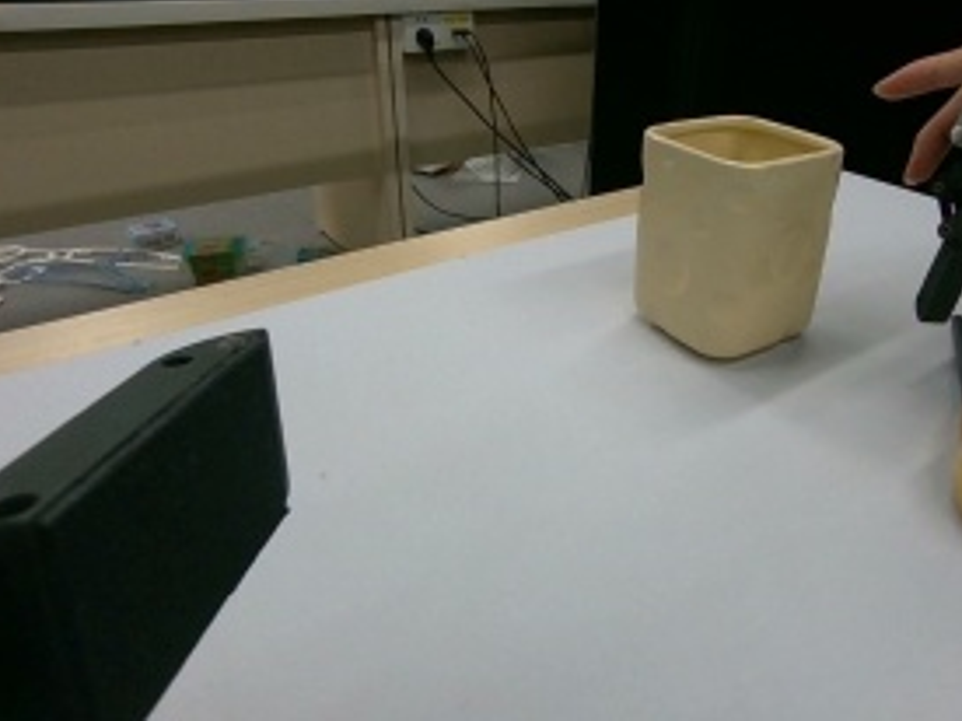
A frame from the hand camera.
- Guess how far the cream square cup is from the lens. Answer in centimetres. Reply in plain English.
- Its depth is about 36.6 centimetres.
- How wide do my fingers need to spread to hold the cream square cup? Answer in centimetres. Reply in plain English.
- About 10.1 centimetres across.
